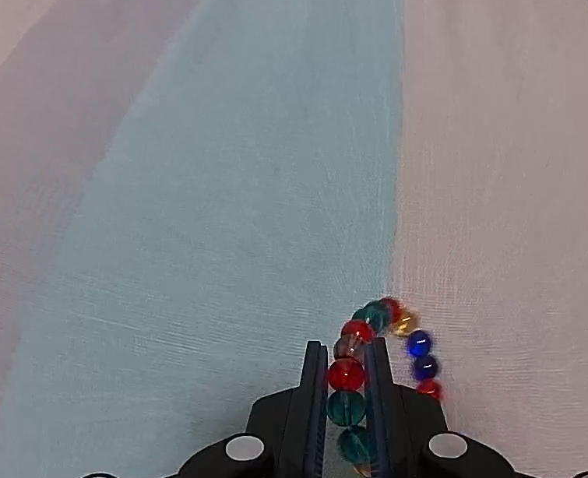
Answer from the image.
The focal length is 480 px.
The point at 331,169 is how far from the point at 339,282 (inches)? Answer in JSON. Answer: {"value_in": 2.3}
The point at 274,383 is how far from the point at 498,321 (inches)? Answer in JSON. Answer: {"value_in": 3.4}
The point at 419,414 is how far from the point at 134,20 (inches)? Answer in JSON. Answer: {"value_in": 12.6}
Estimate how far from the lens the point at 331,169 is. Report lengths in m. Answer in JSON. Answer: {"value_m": 0.215}
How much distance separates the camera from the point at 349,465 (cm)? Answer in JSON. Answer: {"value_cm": 14.6}
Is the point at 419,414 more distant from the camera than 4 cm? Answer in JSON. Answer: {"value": true}
